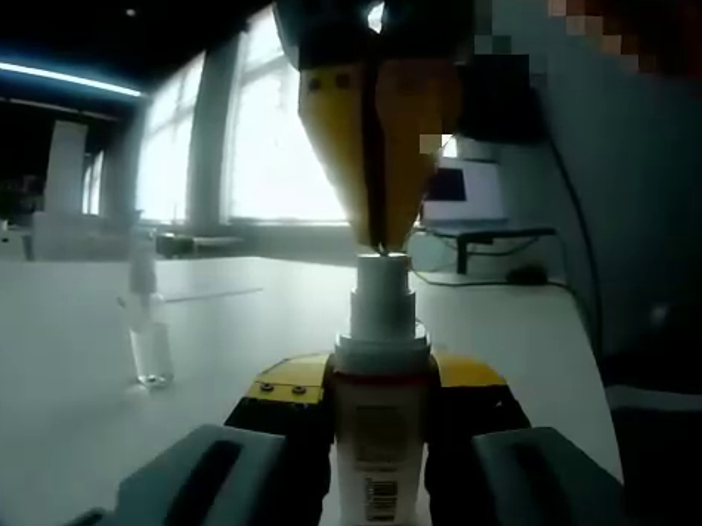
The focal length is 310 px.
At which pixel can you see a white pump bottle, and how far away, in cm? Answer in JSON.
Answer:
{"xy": [380, 448], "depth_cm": 8.9}

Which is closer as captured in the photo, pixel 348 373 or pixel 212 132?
pixel 348 373

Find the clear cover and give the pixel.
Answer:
(150, 340)

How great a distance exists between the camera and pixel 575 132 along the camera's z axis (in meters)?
0.87

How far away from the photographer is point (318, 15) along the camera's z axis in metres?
0.09

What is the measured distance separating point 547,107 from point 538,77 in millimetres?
127

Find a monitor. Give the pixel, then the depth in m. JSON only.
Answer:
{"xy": [467, 192], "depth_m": 0.939}

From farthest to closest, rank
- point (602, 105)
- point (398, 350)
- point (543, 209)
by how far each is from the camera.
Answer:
point (543, 209)
point (602, 105)
point (398, 350)

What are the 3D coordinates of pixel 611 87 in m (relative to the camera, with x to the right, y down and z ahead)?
(0.972, -0.609, 0.709)

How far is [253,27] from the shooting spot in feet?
6.87

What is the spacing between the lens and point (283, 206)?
2066mm

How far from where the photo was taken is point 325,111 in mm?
91

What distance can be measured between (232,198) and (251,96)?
2.747 feet

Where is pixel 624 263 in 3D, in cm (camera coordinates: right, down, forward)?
(98.7, 4.3, 80.9)

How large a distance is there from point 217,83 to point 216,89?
0.06 meters

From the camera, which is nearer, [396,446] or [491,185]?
[396,446]

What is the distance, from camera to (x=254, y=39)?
82.32 inches

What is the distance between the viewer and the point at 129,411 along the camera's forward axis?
16.8 centimetres

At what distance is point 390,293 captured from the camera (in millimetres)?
85

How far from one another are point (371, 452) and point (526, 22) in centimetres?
150.9

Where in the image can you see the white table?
[16,396]
